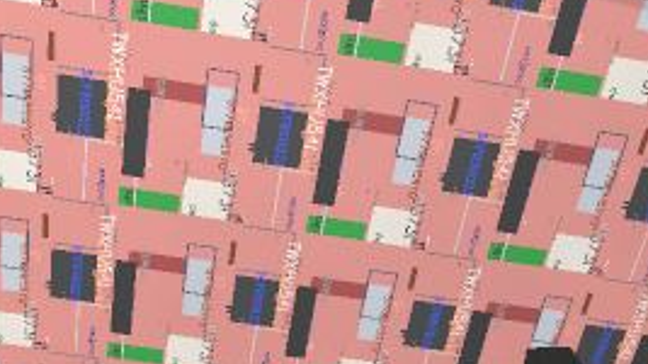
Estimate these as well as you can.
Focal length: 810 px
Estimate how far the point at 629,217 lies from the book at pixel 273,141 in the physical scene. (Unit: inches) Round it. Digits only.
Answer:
4
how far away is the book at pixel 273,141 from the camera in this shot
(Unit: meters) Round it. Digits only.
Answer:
0.21
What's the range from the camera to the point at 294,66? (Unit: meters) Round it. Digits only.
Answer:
0.20
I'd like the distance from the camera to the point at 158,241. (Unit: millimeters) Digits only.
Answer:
225
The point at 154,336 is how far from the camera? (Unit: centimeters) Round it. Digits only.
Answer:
24
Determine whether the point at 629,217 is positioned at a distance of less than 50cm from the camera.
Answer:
Yes
